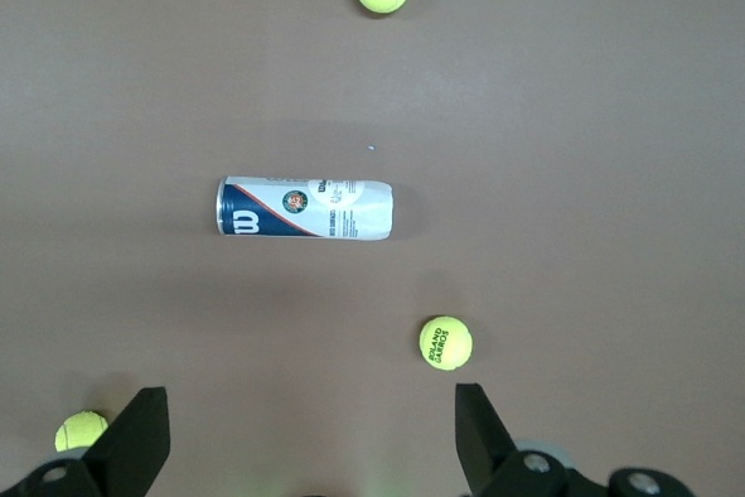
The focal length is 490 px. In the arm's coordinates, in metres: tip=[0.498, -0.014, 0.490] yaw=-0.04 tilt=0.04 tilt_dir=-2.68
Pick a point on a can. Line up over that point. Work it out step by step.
Can: pixel (332, 208)
Where the gripper would land: (345, 218)
Offset right in the picture ≈ -0.015 m
Offset up in the picture ≈ 0.010 m
Picture right, in the arm's axes = (cos(yaw), sin(yaw)) = (cos(-0.04), sin(-0.04)) = (0.999, -0.040)
Picture up, in the arm's axes = (-sin(yaw), cos(yaw)) = (0.040, 0.999)
Move = offset right × picture right + offset up × picture up = -0.015 × (0.999, -0.040) + 0.010 × (0.040, 0.999) = (-0.015, 0.011) m
Target = tip + move = (0.498, -0.014) + (-0.015, 0.011) = (0.483, -0.003) m
Length of the move = √((-0.015)² + 0.011²) = 0.019 m
Lined up to begin with (within 0.02 m)? 0.019 < 0.02, so yes
